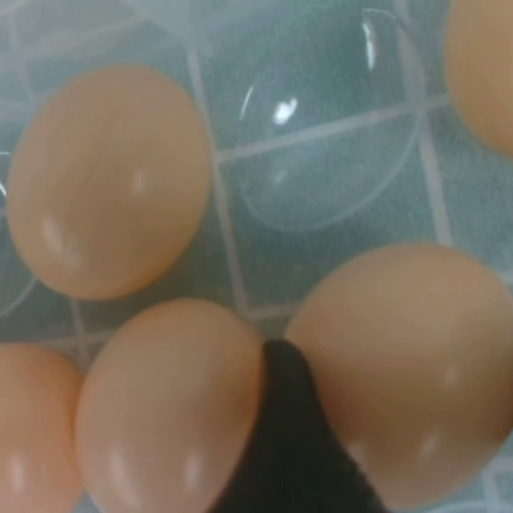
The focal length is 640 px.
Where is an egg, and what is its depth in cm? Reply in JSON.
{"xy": [405, 336], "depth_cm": 11.6}
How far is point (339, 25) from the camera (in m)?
0.150
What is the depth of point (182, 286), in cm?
17.4
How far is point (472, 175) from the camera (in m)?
0.143
